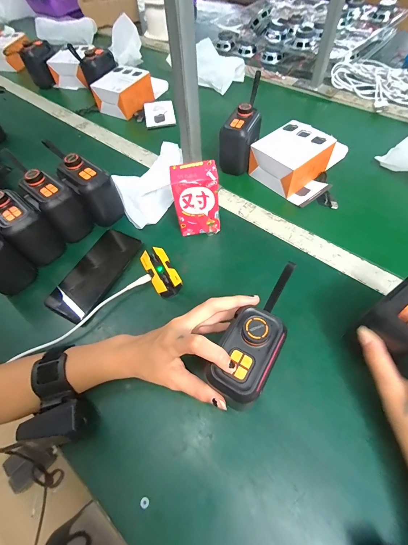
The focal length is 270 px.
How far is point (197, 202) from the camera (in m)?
0.38
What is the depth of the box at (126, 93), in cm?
65.2
